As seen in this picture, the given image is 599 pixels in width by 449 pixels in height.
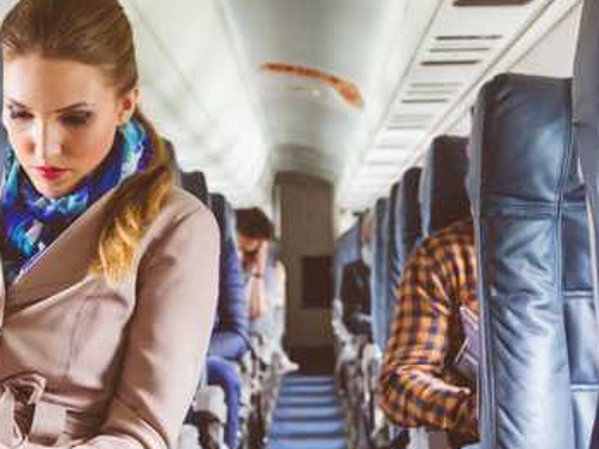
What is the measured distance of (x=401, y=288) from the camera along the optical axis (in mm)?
3034

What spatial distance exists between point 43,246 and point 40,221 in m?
0.06

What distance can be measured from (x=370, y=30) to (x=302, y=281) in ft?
31.7

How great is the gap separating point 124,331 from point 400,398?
3.91ft

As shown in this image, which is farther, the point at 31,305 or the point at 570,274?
the point at 570,274

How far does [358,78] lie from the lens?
9253mm

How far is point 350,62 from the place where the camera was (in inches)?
348

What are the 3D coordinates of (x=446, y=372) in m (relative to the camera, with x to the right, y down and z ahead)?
(0.51, 0.51, 3.01)

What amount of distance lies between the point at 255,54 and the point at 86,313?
767 cm

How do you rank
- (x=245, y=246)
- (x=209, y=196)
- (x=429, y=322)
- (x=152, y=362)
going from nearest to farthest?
(x=152, y=362), (x=429, y=322), (x=209, y=196), (x=245, y=246)

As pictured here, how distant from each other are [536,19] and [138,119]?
3611 mm

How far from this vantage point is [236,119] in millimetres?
11231

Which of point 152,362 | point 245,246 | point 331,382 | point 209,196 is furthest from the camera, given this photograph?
point 331,382

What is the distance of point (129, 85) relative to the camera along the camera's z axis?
219 cm

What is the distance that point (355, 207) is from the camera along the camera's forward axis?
65.8ft

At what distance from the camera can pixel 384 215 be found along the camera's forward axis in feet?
19.6

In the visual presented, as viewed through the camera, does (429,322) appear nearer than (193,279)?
No

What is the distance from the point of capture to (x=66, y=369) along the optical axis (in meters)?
1.81

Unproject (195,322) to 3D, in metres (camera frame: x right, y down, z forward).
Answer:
(-0.24, 0.22, 1.94)

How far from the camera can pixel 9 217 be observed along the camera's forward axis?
2070 mm

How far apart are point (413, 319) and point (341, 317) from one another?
6.33m

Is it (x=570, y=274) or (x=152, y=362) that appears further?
(x=570, y=274)

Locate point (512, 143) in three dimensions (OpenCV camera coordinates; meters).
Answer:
(0.56, -0.21, 2.31)
